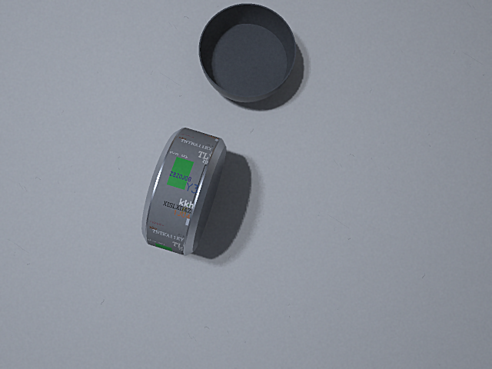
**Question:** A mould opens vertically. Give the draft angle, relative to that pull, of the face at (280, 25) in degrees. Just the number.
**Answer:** 5

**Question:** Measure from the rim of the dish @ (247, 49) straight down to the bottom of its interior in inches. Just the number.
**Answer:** 1.0

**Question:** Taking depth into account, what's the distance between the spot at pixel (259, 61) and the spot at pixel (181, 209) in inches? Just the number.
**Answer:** 6.1

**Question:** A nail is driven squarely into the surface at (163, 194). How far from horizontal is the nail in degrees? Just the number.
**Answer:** 77

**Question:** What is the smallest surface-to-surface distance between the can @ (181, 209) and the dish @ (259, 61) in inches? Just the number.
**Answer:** 1.5

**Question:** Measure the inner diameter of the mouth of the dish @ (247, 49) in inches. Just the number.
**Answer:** 2.8

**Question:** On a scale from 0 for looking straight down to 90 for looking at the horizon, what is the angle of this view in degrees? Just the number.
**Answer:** 6

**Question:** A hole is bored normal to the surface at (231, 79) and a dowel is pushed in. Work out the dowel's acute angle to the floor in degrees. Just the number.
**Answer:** 90

